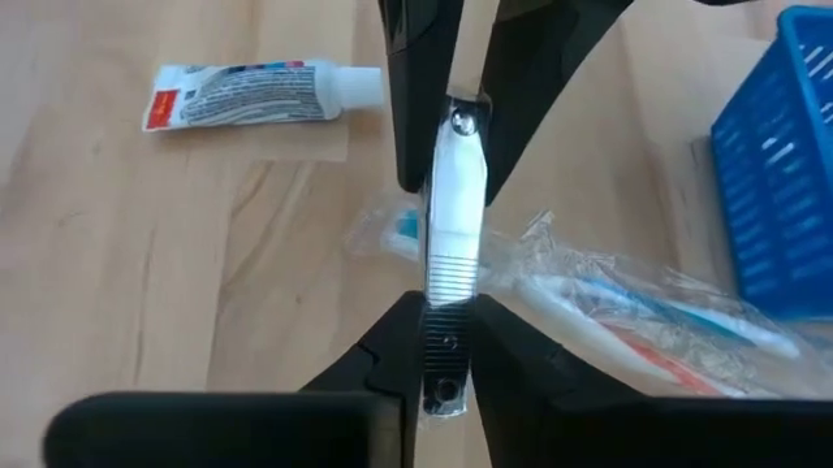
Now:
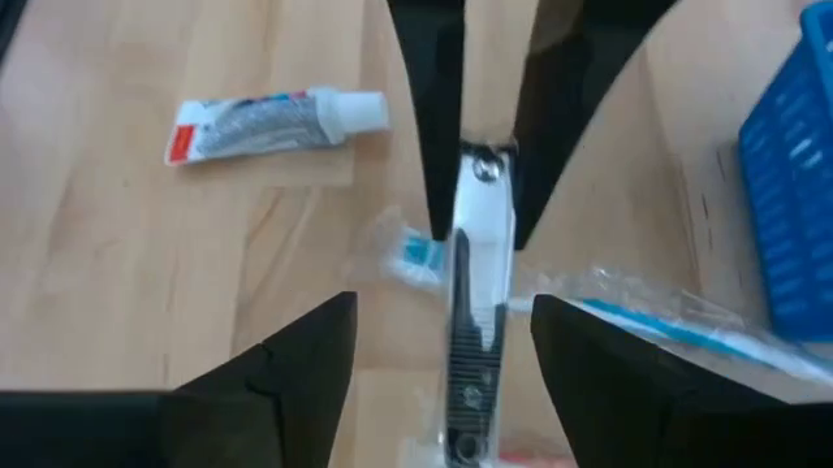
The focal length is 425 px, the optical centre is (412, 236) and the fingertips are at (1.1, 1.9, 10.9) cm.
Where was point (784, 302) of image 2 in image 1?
[755, 281]
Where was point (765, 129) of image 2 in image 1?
[739, 124]
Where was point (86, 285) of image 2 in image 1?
[46, 259]
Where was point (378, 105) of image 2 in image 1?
[376, 82]
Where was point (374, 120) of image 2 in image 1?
[371, 96]
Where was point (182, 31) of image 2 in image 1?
out of view
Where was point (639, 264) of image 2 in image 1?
[625, 243]
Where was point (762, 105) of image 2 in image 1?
[735, 102]
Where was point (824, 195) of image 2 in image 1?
[792, 185]
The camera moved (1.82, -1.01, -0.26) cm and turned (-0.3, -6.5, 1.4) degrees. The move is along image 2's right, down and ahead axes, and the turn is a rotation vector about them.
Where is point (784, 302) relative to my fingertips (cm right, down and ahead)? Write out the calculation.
Same point in image 1: (755, 281)
Lens distortion: small
With the camera's turn undone = (755, 281) rotated by (0.3, 6.5, -1.4) degrees = (844, 274)
Parallax in x = 844 - 784 = 60 px
Pixels from centre = 844 - 412 = 432 px
Depth = (focal length · move right - pixels from centre · move ahead) / parallax = (425 · 1.82 - 432 · (-0.26)) / 60 = (773.5 - (-112.32)) / 60 = 885.82 / 60 = 14.8 cm
Right of the camera = (x - centre x) · depth / focal length = (784 - 412) · 14.8 / 425 = 13.0 cm
Down from the camera = (y - centre y) · depth / focal length = (302 - 236) · 14.8 / 425 = 2.3 cm
Offset = (right, down, depth) - fingertips = (13.0, 2.3, 14.8) - (1.1, 1.9, 10.9) = (11.9, 0.4, 3.9) cm
If I closed now, would that point be between the fingertips? no
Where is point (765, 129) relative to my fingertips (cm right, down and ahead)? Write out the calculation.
Same point in image 1: (739, 124)
Lens distortion: small
With the camera's turn undone = (739, 124) rotated by (0.3, 6.5, -1.4) degrees = (821, 101)
Parallax in x = 821 - 765 = 56 px
Pixels from centre = 821 - 412 = 409 px
Depth = (focal length · move right - pixels from centre · move ahead) / parallax = (425 · 1.82 - 409 · (-0.26)) / 56 = (773.5 - (-106.34)) / 56 = 879.84 / 56 = 15.7 cm
Right of the camera ≈ 13.2 cm
Down from the camera ≈ -4.0 cm
Offset = (right, down, depth) - fingertips = (13.2, -4.0, 15.7) - (1.1, 1.9, 10.9) = (12.1, -5.9, 4.8) cm
If I closed now, would that point be between the fingertips? no
